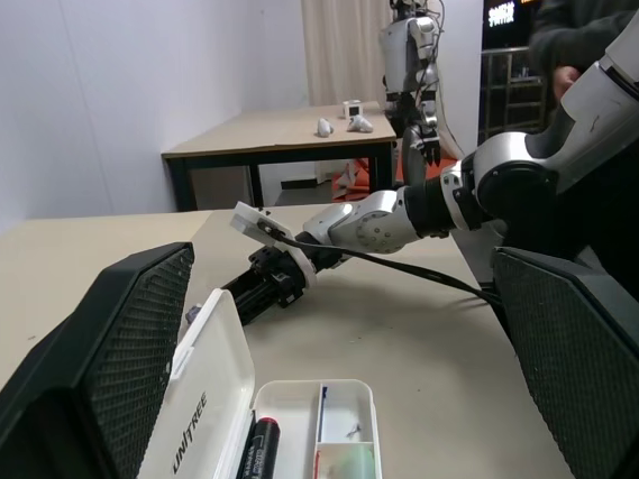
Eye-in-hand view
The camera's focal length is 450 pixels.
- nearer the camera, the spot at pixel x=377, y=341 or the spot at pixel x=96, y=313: the spot at pixel x=96, y=313
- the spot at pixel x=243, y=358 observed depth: 30.9 cm
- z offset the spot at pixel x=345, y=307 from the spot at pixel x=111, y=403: 38.9 cm
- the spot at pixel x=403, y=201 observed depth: 41.8 cm
